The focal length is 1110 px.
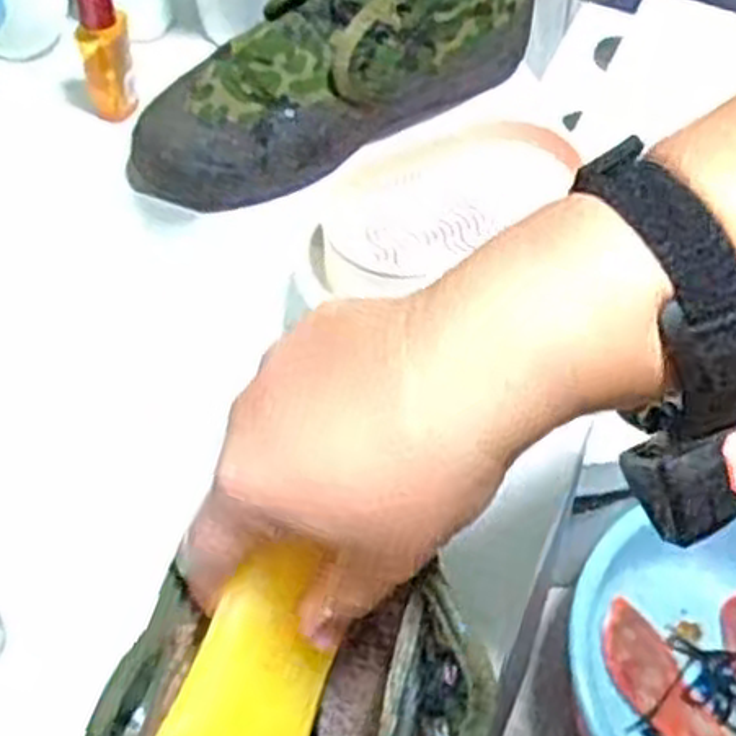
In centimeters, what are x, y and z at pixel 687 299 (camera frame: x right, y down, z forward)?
(8.5, -1.8, 29.1)

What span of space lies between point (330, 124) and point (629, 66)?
0.852 meters

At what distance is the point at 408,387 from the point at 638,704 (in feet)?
3.356

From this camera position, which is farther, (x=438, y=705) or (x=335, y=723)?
(x=335, y=723)

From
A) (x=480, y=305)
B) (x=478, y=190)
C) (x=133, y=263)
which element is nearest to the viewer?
(x=480, y=305)

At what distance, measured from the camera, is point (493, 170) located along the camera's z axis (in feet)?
2.019

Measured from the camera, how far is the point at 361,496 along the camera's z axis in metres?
0.310

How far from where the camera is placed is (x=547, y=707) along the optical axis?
1.293m

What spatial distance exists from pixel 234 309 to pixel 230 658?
0.387 metres

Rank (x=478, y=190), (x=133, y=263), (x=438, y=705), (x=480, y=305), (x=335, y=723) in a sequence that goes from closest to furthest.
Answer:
1. (x=480, y=305)
2. (x=438, y=705)
3. (x=335, y=723)
4. (x=478, y=190)
5. (x=133, y=263)

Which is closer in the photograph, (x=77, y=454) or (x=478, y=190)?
(x=478, y=190)

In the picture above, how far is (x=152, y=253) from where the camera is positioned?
698 millimetres

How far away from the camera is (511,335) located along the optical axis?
303 millimetres

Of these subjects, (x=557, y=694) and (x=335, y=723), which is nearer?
(x=335, y=723)

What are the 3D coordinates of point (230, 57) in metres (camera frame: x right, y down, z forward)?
(-0.078, -0.176, 0.631)

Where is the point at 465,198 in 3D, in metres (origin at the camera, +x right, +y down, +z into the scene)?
(0.054, -0.094, 0.607)

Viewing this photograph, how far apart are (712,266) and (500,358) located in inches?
2.46

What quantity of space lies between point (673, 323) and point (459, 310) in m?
0.059

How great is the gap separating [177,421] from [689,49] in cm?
92.0

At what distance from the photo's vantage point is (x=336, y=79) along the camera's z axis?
1.992ft

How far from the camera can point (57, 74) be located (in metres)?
0.711

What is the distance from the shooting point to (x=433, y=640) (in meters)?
0.371

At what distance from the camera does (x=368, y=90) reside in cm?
61.9
